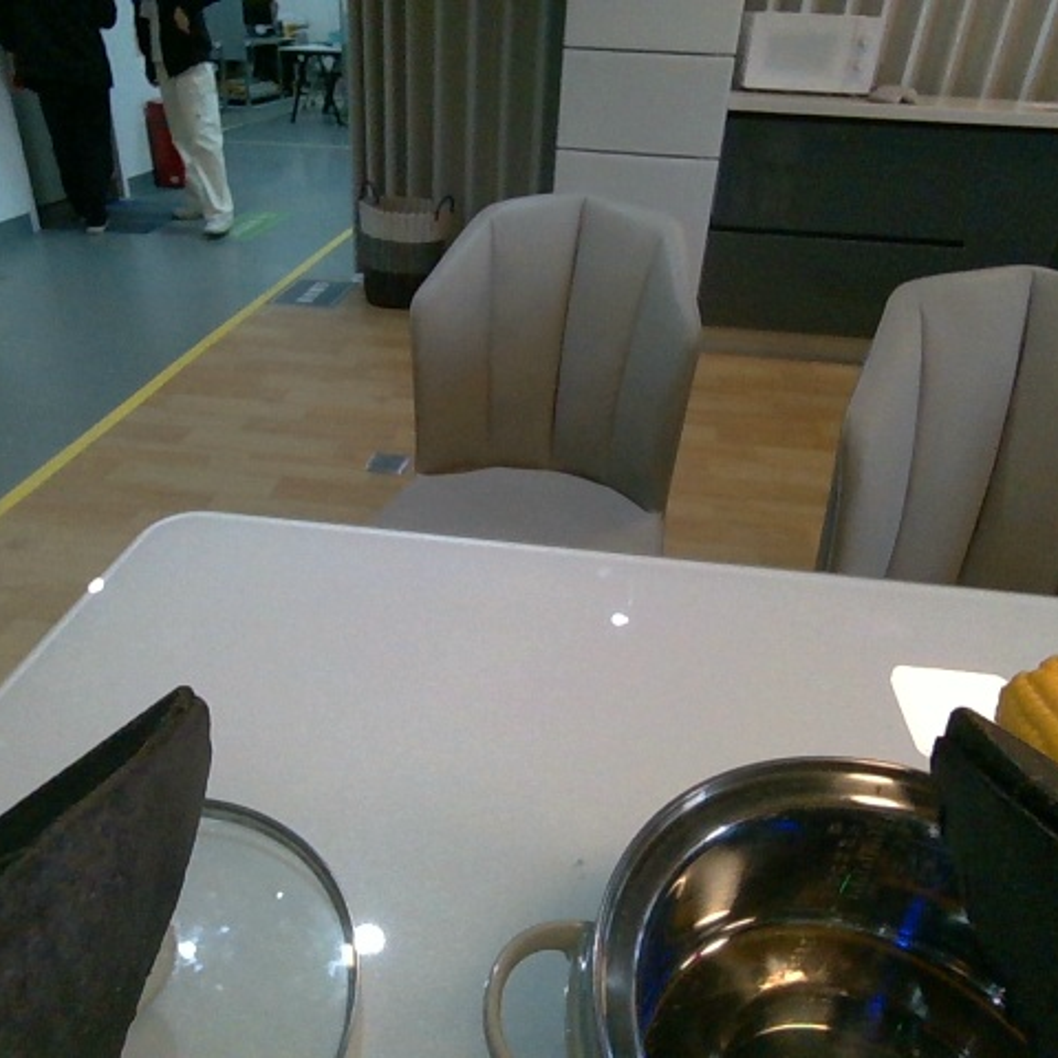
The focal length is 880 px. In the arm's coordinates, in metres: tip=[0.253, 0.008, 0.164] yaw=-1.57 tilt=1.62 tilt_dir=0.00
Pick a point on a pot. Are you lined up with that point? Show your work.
Pot: pixel (781, 915)
Where the gripper would land if lowered vertically: below the picture
Offset right in the picture ~ 0.128 m
Offset up in the picture ~ 0.185 m
Picture right, in the arm's axes = (cos(yaw), sin(yaw)) = (cos(-1.57), sin(-1.57)) = (0.001, -1.000)
Picture up, in the arm's axes = (-sin(yaw), cos(yaw)) = (1.000, 0.001)
Move = offset right * picture right + offset up * picture up = 0.128 * (0.001, -1.000) + 0.185 * (1.000, 0.001) = (0.185, -0.128) m
Target = tip + move = (0.253, 0.008) + (0.185, -0.128) = (0.438, -0.120) m
Length of the move = sqrt(0.185**2 + (-0.128)**2) = 0.225 m
Lined up (within 0.02 m)? 0.225 >= 0.02, so no
